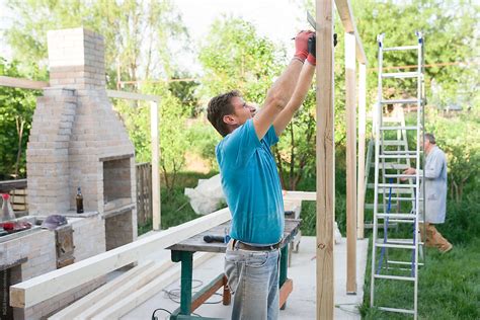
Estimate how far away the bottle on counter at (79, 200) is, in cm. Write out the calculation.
Edges: (79, 186), (79, 213)
Actual span ≈ 31.0 cm
Span in pixels = 213 − 186 = 27 px
Focal length ≈ 490 px
Distance = focal length × actual span ÷ span in pixels = 490 × 31.0 ÷ 27 = 562.6 cm
